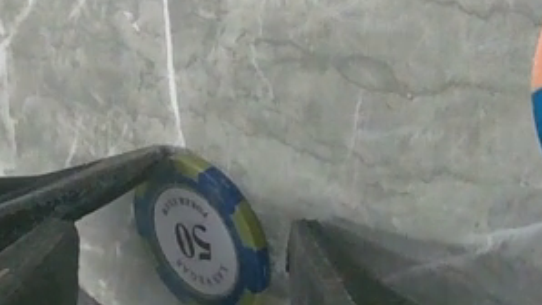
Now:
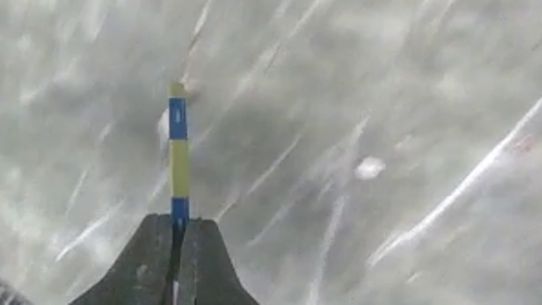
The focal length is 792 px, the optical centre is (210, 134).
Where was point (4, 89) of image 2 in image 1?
out of view
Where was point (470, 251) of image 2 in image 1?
out of view
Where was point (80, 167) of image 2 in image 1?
out of view
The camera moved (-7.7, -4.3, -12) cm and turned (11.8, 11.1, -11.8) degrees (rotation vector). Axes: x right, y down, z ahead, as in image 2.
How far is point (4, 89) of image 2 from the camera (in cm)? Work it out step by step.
Same point in image 1: out of view, so can't triangulate
Depth by eye ~ 37.4 cm
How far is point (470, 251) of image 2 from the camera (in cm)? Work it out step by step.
Same point in image 1: out of view, so can't triangulate
Depth by eye ~ 24.6 cm
